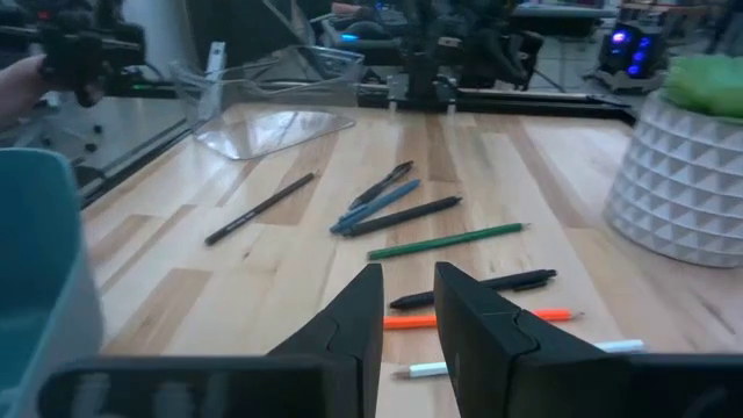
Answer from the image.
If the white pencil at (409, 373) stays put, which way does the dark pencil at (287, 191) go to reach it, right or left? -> Right.
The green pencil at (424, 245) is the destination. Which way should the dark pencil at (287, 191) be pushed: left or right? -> Right.
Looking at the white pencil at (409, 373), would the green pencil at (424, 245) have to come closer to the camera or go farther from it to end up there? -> Closer.
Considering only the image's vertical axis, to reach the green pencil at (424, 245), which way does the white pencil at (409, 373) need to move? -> Up.
